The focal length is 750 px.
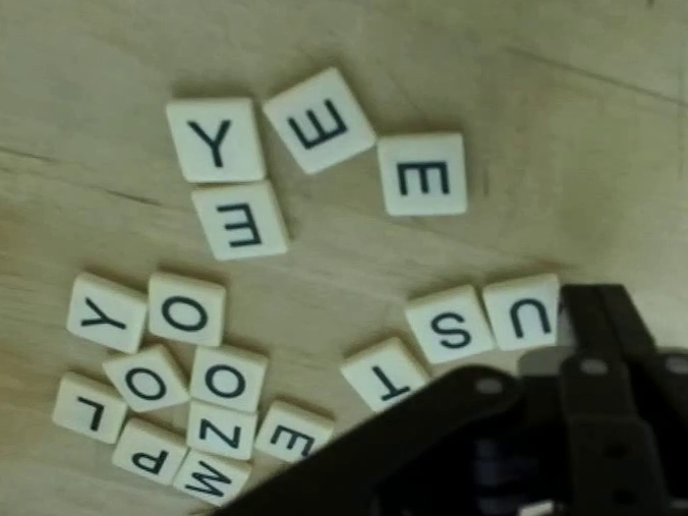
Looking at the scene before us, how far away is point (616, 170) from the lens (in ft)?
0.52

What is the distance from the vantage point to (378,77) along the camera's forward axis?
6.29 inches

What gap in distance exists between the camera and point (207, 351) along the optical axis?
204 millimetres

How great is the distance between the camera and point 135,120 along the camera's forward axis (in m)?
0.18

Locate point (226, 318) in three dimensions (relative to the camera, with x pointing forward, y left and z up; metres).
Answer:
(0.202, 0.030, -0.016)

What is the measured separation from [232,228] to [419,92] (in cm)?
5.5

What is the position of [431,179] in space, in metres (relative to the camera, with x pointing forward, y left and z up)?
(0.165, -0.019, 0.017)

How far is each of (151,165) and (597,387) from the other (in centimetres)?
11.6

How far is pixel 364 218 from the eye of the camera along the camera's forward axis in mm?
178

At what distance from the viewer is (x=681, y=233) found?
0.537 ft

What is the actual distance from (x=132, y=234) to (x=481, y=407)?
113mm

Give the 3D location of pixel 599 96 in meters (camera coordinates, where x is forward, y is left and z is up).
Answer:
(0.151, -0.054, 0.034)

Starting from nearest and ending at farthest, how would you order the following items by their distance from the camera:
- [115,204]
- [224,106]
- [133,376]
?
[224,106] → [115,204] → [133,376]

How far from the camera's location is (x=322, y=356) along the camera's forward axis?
203mm

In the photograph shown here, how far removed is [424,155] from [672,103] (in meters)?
0.05

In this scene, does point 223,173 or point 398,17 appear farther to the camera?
point 223,173

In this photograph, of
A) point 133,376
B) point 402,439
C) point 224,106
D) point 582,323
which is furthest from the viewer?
point 133,376

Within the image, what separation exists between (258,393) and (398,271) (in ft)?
0.18

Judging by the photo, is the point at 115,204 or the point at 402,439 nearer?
the point at 402,439

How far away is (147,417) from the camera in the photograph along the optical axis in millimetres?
227

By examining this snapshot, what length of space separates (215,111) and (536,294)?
85mm

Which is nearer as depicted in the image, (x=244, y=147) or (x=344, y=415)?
(x=244, y=147)

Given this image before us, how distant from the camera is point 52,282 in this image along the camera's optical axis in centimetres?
20.7
